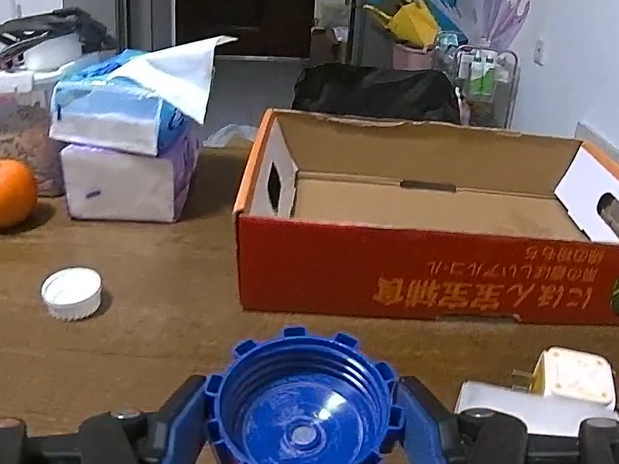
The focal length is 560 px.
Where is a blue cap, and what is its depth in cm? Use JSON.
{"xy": [306, 415], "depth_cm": 15.0}
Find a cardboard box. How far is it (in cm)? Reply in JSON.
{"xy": [479, 241], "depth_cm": 32.5}
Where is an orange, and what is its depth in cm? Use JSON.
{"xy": [3, 194], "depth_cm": 41.6}
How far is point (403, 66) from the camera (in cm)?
254.1
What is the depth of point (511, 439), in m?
0.092
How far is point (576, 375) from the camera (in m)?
0.271
